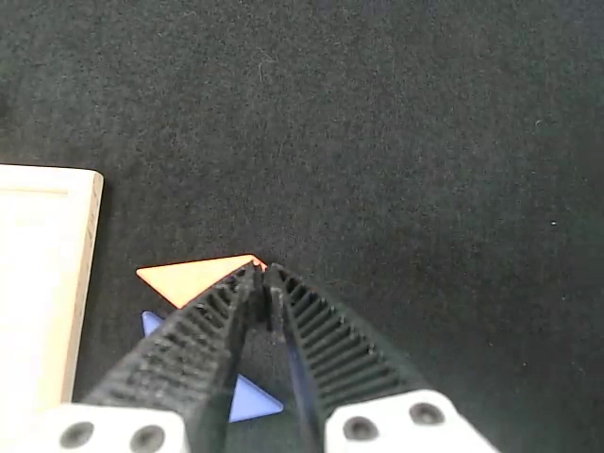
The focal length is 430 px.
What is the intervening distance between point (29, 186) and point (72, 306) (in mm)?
56

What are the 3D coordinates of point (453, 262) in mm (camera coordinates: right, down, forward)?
(66, 18, 182)

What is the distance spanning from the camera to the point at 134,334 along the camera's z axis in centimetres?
17.7

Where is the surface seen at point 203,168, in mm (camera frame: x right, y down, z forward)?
(-42, -23, 191)

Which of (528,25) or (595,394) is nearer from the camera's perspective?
(595,394)

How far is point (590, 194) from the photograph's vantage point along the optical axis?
7.37 inches

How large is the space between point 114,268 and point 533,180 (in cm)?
18.5

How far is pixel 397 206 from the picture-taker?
0.19m

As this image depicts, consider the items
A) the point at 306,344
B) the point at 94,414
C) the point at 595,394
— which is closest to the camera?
the point at 94,414

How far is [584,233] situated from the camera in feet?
0.60

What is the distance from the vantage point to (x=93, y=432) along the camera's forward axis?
0.07 metres

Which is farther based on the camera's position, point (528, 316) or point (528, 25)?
point (528, 25)

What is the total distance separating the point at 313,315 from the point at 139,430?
47 mm

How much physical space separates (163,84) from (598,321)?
0.21 metres

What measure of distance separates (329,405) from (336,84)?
0.503 feet

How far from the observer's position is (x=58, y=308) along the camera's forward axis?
177 millimetres

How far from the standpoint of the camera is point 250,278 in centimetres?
12.1

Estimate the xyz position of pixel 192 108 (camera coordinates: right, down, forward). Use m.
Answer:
(-0.048, -0.051, 0.197)

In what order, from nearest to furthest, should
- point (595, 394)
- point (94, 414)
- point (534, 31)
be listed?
point (94, 414)
point (595, 394)
point (534, 31)

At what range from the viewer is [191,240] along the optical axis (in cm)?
18.5

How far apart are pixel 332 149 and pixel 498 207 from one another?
0.08m

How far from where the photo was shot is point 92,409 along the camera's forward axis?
0.247 feet
